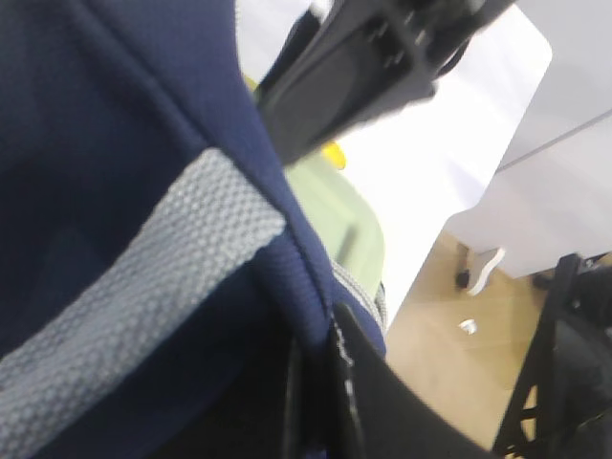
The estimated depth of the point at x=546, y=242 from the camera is 1.449 metres.
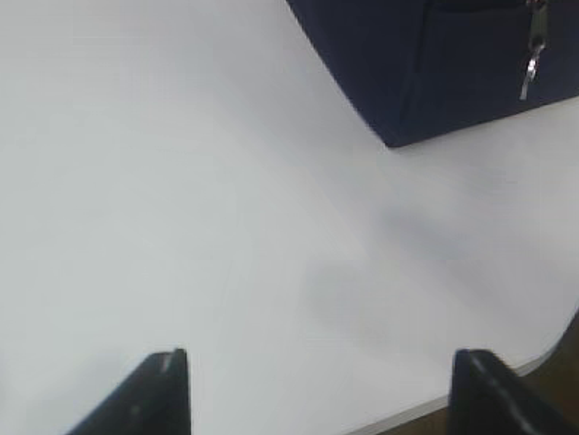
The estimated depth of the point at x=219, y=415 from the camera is 0.331 metres.
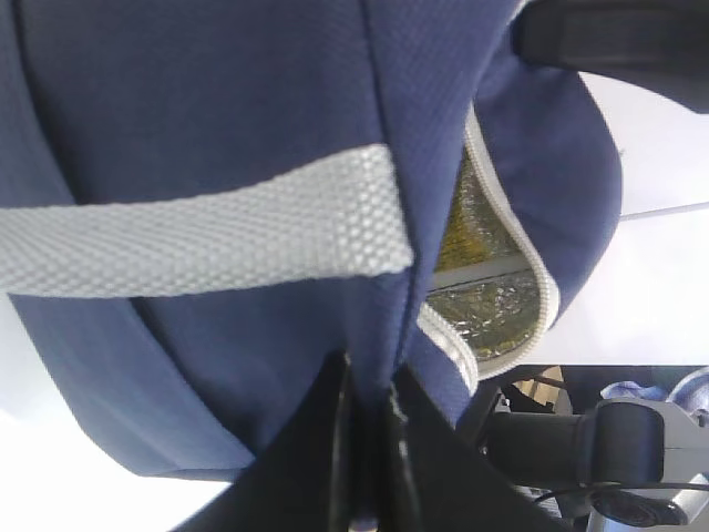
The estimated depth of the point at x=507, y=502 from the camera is 0.066 metres.
